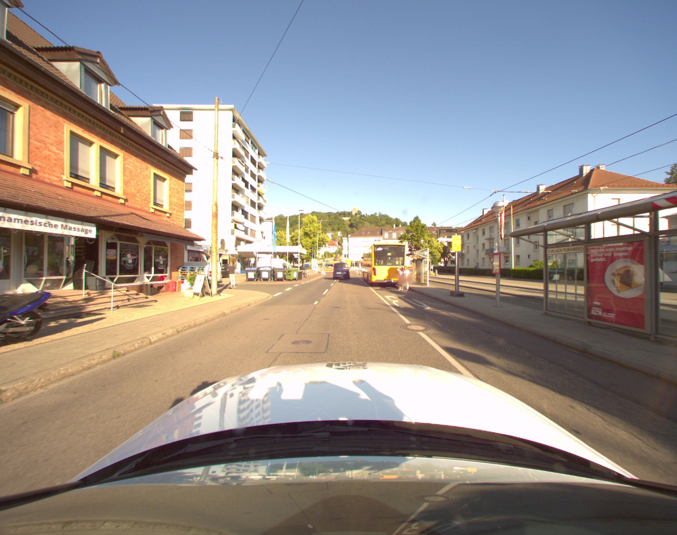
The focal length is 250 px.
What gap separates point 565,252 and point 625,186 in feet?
114

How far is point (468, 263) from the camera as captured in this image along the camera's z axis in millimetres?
57495

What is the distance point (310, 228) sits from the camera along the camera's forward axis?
200 feet

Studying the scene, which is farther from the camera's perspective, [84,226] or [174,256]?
[174,256]

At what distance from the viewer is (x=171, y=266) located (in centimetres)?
1488

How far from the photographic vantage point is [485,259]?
5000 centimetres

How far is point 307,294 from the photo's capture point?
14.6 metres

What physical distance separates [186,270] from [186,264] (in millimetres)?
3113

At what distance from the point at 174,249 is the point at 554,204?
1687 inches

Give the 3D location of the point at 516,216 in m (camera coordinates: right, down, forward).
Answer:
(28.11, -7.97, 41.14)

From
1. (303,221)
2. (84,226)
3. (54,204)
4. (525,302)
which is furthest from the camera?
(303,221)

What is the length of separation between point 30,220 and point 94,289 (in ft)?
9.78

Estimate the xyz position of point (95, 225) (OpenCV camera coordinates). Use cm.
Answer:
(-868, -139, 888)

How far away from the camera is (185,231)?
14568 mm

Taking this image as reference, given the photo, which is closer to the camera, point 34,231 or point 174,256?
point 34,231

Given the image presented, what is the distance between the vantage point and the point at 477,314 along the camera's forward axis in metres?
8.27

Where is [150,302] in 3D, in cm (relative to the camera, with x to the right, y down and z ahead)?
(-787, 148, 1034)

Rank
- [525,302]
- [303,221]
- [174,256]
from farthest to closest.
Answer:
[303,221]
[174,256]
[525,302]

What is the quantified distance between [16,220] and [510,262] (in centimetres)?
5187

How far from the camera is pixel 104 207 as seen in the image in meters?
10.1

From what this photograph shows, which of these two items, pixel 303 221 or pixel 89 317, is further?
pixel 303 221

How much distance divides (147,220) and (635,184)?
1820 inches

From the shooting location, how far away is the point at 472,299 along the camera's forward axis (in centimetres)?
1073
